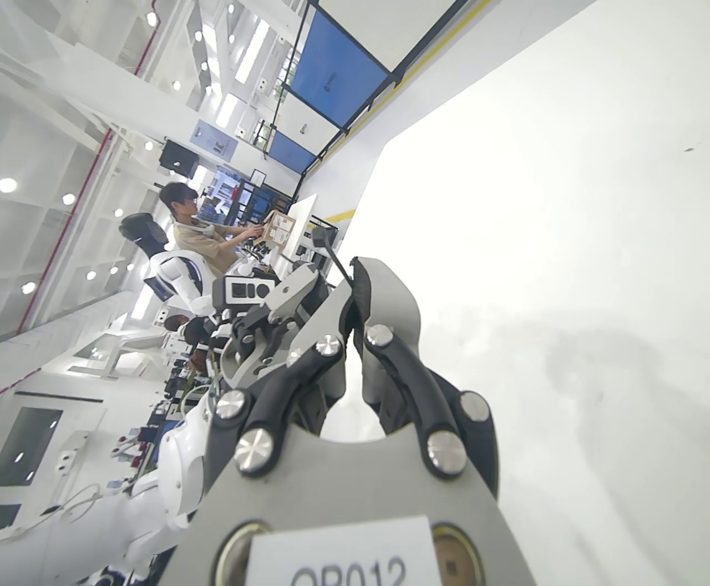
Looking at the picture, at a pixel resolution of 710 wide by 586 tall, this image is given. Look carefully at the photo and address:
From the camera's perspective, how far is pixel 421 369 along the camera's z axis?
0.077m

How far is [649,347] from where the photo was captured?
15.4cm

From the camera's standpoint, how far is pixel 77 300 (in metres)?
4.447

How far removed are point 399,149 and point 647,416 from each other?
0.584 meters

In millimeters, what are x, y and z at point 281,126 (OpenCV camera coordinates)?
(-1295, -2510, 4131)

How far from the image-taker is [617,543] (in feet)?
0.441

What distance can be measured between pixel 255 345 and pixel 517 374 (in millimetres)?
215

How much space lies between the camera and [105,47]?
3.247 metres

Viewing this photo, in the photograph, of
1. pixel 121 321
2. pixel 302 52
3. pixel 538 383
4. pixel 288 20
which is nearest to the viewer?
pixel 538 383

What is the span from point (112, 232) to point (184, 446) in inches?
238.89

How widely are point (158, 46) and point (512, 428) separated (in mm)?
5688

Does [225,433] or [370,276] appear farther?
[370,276]

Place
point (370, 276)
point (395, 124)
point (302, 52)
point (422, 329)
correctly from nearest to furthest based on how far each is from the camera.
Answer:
point (370, 276) < point (422, 329) < point (395, 124) < point (302, 52)

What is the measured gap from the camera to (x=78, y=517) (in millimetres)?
338

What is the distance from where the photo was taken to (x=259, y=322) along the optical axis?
0.191 m

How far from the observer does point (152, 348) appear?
460.1cm

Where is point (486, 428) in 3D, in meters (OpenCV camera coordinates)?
(0.034, 0.040, 0.066)

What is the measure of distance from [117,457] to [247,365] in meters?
5.913

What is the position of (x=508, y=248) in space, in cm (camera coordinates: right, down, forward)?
(15.4, -3.0, 25.8)

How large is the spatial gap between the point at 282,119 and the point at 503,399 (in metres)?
4.760

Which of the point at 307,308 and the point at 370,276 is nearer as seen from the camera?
the point at 370,276

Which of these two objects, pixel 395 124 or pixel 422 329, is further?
pixel 395 124

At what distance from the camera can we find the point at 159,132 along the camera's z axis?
3.319 metres
